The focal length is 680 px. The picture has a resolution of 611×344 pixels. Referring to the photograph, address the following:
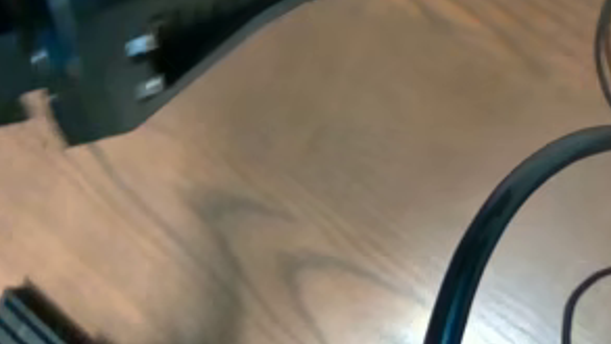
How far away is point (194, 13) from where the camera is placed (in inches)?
7.05

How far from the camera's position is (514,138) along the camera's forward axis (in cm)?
46.0

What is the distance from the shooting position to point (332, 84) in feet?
1.775

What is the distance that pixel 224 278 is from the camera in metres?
0.571

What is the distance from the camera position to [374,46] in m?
0.526

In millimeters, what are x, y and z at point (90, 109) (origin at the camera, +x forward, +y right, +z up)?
(165, -48, 14)

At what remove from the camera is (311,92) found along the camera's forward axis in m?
0.550

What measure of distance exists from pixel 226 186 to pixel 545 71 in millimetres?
274

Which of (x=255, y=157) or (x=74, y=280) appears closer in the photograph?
(x=255, y=157)

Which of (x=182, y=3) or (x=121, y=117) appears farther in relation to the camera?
(x=121, y=117)

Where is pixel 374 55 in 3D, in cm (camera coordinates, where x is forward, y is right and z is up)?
(52.5, 5.5, 8.9)

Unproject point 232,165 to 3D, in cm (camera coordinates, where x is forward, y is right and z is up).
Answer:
(58.0, -5.8, 0.4)

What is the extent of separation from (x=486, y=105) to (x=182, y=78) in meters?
0.329

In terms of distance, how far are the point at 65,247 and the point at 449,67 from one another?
39.9 cm

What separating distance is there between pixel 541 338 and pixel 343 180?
0.625ft

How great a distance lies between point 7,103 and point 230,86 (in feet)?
1.406

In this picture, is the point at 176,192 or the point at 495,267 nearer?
the point at 495,267

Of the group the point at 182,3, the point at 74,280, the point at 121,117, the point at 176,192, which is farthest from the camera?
the point at 74,280

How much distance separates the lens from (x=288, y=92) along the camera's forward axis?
56.1 centimetres

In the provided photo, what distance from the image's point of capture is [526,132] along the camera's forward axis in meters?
0.456

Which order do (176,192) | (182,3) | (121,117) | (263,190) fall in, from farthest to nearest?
(176,192)
(263,190)
(121,117)
(182,3)

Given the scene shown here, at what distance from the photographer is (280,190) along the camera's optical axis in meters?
0.554

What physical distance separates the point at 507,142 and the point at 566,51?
7.3cm
